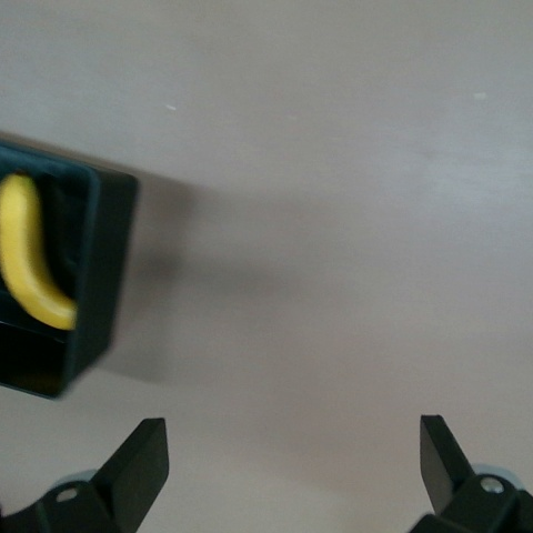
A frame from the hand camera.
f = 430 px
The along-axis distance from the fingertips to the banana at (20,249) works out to 31.1 centimetres.
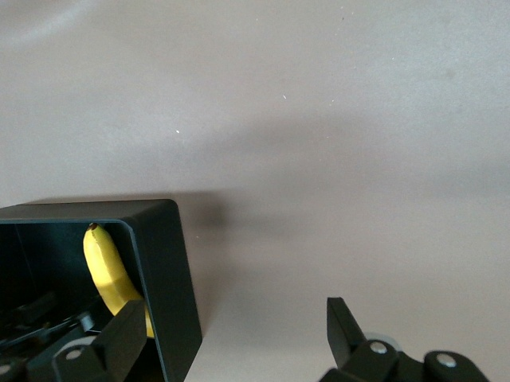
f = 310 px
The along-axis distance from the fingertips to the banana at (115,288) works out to 24.1 centimetres.
